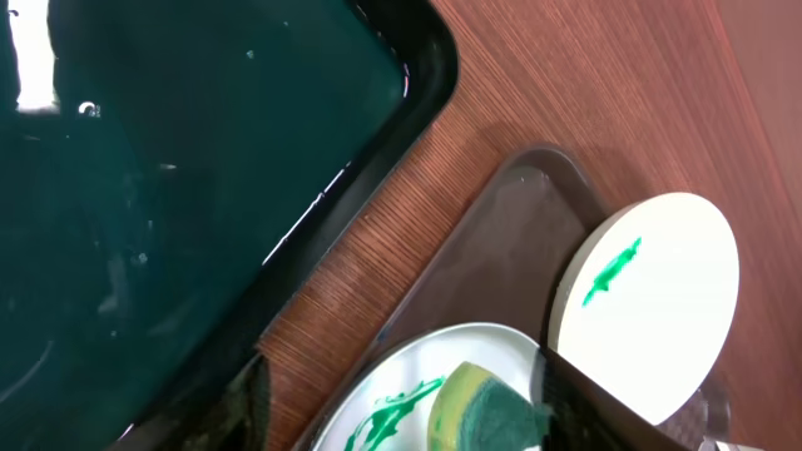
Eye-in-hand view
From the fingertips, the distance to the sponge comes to 15.2 cm.
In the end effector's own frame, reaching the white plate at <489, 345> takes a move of 5.4 cm right, 10.5 cm down and 12.3 cm forward.
